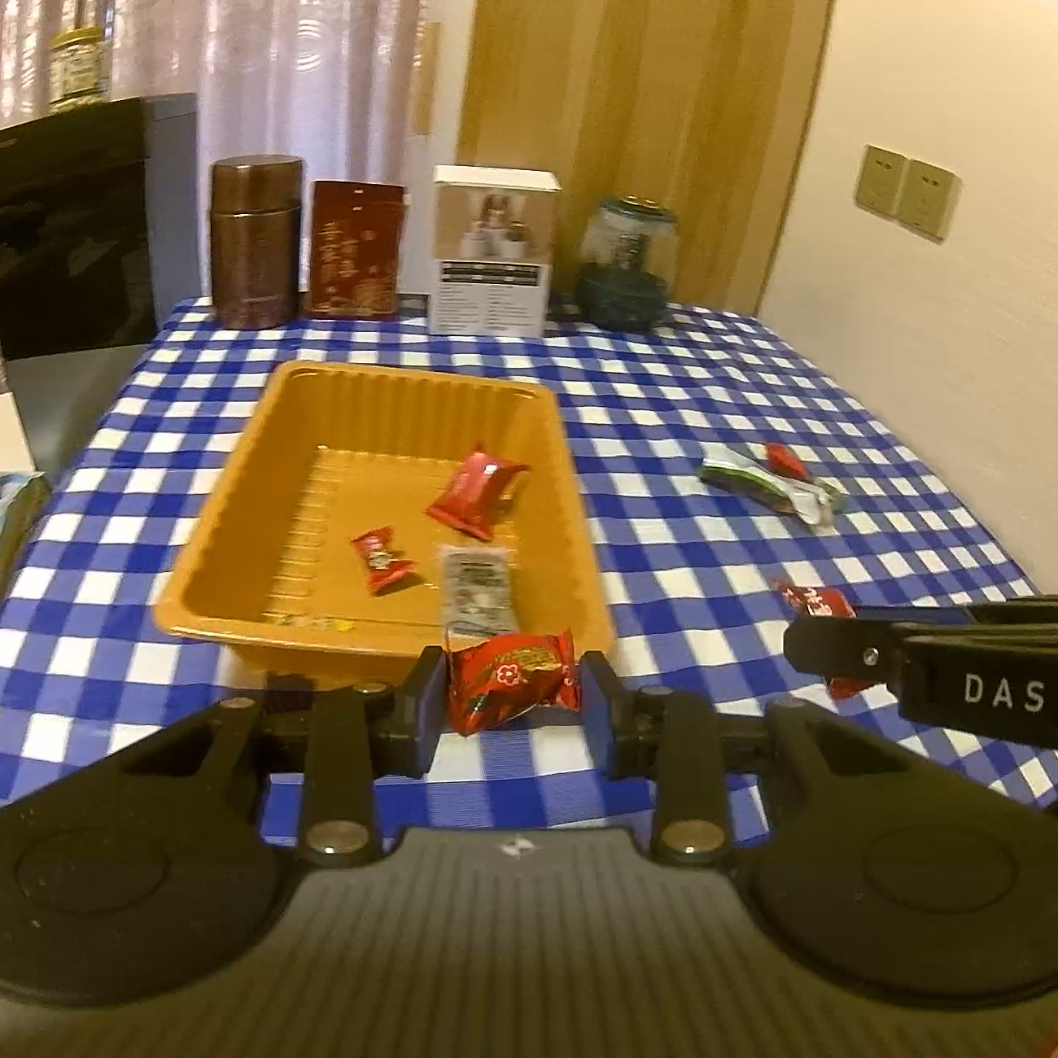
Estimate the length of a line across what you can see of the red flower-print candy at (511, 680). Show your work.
Real size ≈ 2.1 cm
Endpoints: (501, 635), (519, 714)
Apparent size = √((519 - 501)² + (714 - 635)²) = 81 px
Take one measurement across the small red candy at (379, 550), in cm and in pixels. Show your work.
Real size ≈ 3.7 cm
Endpoints: (369, 530), (395, 583)
Apparent size = √((395 - 369)² + (583 - 530)²) = 59 px
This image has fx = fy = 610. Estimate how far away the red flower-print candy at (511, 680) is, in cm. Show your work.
Depth = focal length · real size / apparent size = 610 · 2.1 / 81 = 15.8 cm
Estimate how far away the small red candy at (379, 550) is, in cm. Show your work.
Depth = focal length · real size / apparent size = 610 · 3.7 / 59 = 38.3 cm
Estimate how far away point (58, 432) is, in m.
0.81
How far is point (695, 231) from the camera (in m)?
0.80
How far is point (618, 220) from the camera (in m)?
0.66
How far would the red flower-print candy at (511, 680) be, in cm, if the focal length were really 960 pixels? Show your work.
Depth = focal length · real size / apparent size = 960 · 2.1 / 81 = 24.9 cm
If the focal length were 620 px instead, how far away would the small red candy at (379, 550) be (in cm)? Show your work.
Depth = focal length · real size / apparent size = 620 · 3.7 / 59 = 38.9 cm
